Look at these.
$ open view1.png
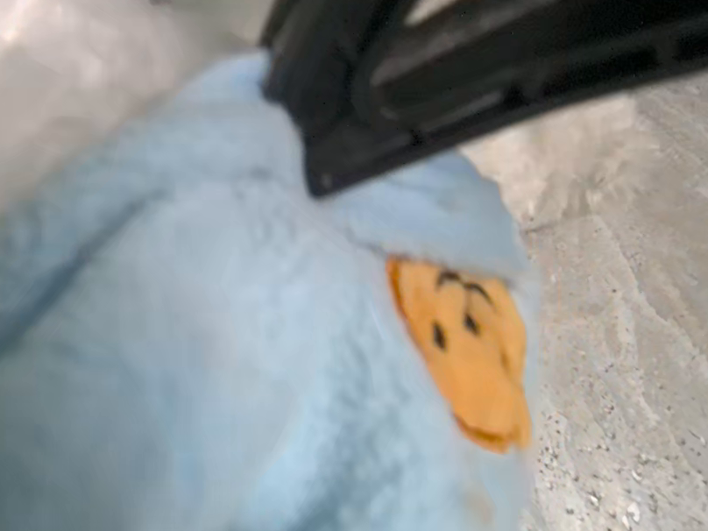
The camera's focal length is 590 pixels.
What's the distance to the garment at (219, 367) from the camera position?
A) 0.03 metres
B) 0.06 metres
B
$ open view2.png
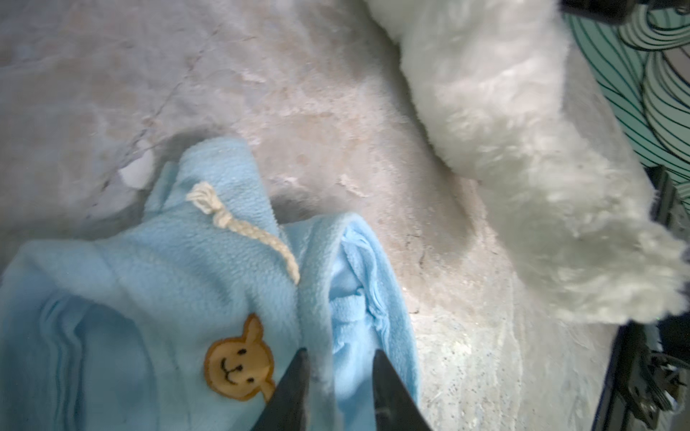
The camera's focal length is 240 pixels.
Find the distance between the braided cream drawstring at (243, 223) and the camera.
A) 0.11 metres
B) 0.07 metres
A
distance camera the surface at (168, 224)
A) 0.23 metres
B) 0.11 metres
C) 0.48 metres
B
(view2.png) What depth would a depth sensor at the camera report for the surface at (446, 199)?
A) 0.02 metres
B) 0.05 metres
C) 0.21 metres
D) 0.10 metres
C
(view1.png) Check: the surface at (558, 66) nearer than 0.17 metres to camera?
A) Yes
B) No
A
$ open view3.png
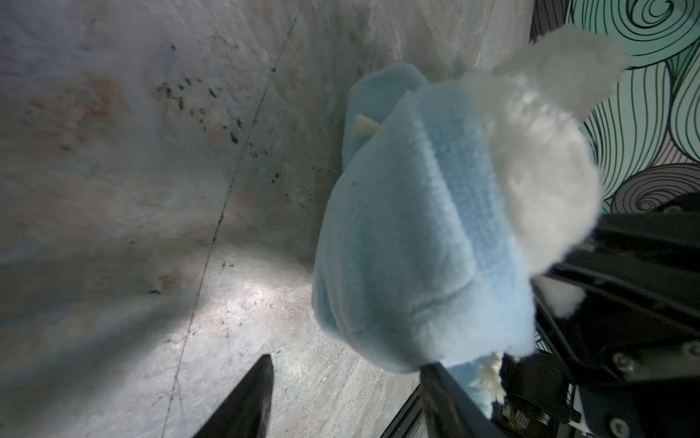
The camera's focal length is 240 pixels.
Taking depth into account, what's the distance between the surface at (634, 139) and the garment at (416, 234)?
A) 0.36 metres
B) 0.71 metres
B
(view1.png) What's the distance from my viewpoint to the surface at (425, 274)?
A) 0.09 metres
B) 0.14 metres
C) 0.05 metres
A
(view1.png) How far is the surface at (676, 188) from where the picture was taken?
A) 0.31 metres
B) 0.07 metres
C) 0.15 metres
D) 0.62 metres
A
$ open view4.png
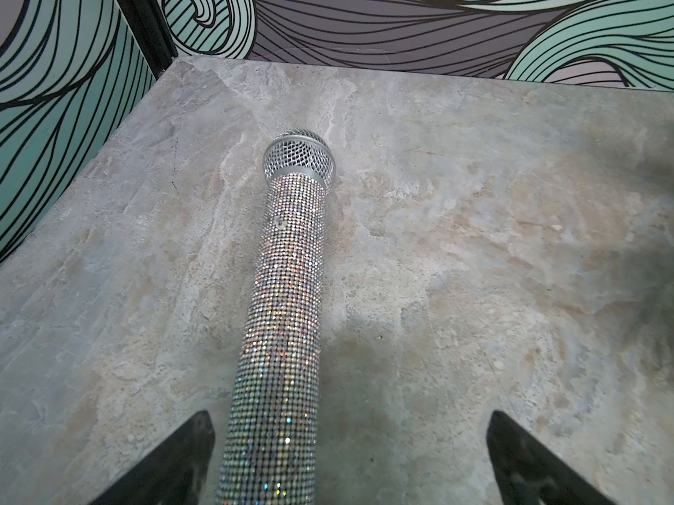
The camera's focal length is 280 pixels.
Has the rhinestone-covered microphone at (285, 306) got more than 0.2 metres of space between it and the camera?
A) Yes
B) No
B
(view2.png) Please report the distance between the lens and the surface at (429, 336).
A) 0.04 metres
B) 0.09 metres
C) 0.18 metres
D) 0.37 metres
C
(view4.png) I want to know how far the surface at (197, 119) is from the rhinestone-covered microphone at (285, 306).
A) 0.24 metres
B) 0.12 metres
A
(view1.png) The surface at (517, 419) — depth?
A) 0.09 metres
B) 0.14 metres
A
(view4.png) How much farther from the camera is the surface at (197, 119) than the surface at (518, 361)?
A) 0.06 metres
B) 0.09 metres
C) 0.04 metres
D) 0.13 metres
D
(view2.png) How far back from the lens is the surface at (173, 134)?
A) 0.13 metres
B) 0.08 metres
A
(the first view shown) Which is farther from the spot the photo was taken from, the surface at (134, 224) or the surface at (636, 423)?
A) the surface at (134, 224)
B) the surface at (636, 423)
B
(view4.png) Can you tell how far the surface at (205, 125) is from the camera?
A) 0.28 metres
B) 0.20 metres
A
